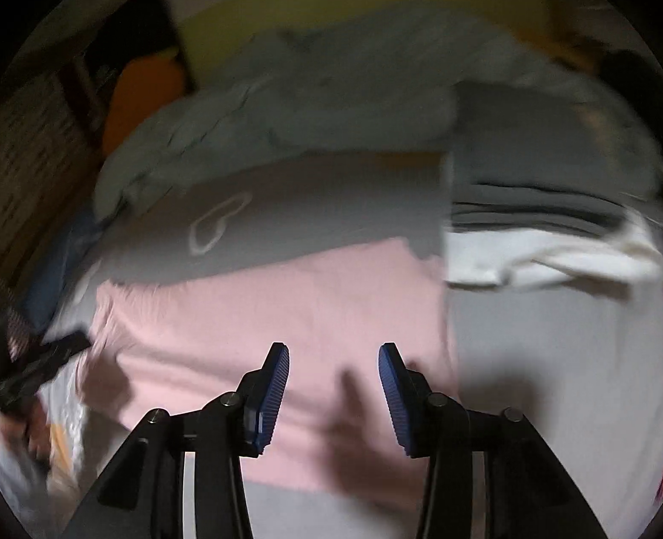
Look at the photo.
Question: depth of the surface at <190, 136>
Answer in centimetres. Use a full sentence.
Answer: In this image, the depth of the surface at <190, 136> is roughly 51.0 centimetres.

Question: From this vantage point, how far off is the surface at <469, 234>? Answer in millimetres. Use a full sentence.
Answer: In this image, the depth of the surface at <469, 234> is roughly 178 millimetres.

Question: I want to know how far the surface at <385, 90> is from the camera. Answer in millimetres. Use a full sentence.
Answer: The distance between the lens and the surface at <385, 90> is 348 millimetres.

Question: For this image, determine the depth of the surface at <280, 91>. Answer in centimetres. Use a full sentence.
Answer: The estimated depth of the surface at <280, 91> from the camera is 41.5 centimetres.

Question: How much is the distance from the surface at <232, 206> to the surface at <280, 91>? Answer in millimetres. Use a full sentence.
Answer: The real-world distance between the surface at <232, 206> and the surface at <280, 91> is approximately 251 millimetres.

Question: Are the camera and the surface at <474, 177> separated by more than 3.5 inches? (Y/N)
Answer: Y

